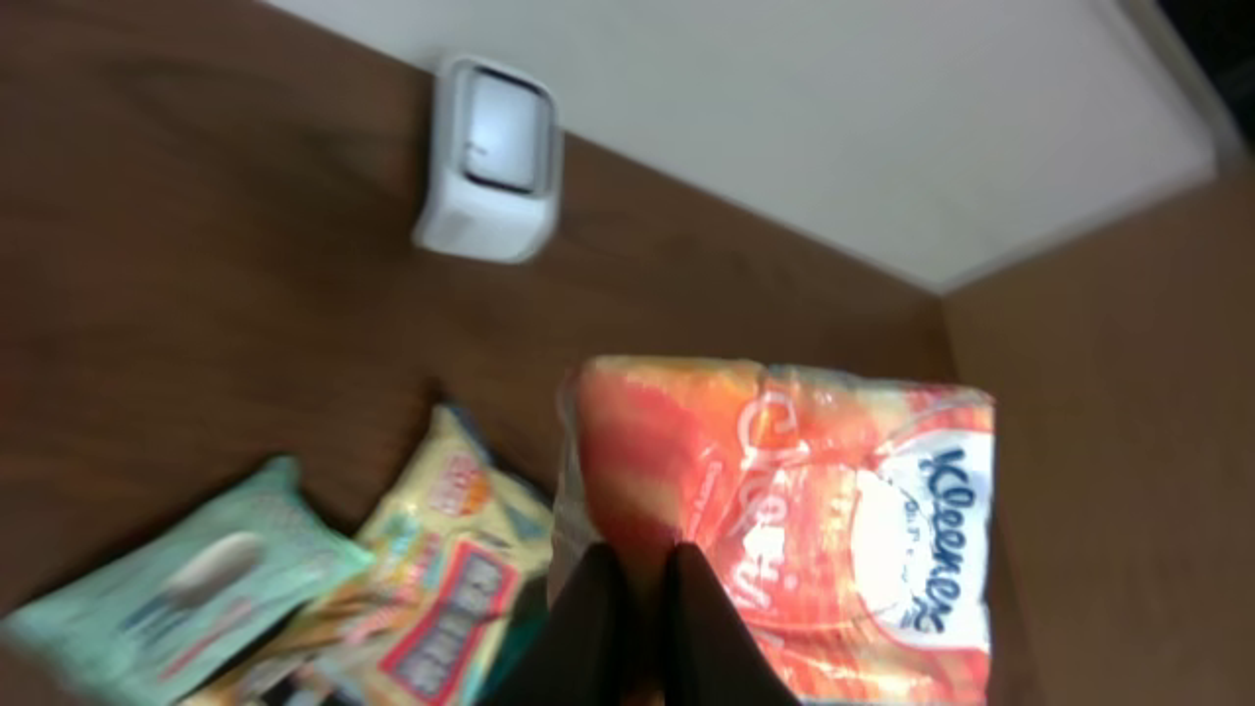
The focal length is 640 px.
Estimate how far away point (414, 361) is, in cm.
43.3
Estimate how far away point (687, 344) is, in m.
0.605
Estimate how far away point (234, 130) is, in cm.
40.8
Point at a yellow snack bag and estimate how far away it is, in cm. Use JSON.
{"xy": [395, 640], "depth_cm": 33.5}
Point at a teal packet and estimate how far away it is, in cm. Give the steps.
Location: (138, 630)
Edge pixels: (156, 539), (227, 659)
Size in the image = sqrt((227 - 156)^2 + (659 - 539)^2) = 139 px
Actual size: about 6.6 cm
Depth = focal length * actual size / size in the image = 640 * 6.6 / 139 = 30.4 cm
